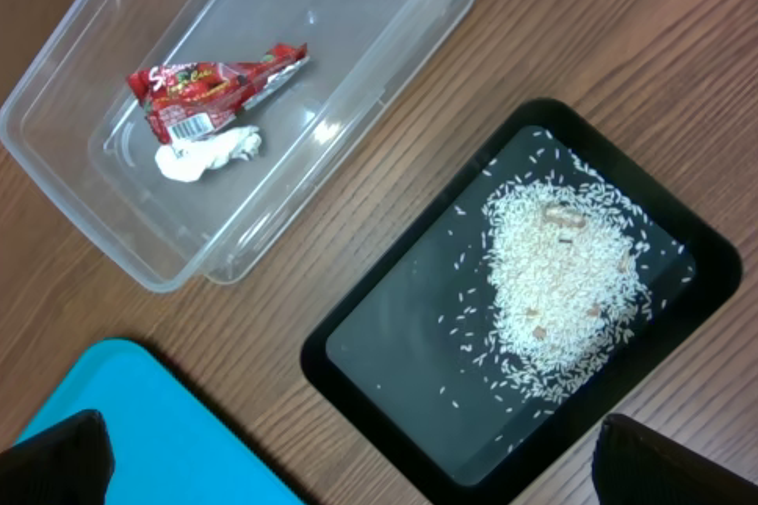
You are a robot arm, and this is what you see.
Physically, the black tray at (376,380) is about 29.3 cm in length.
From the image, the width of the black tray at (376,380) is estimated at 20.0 cm.
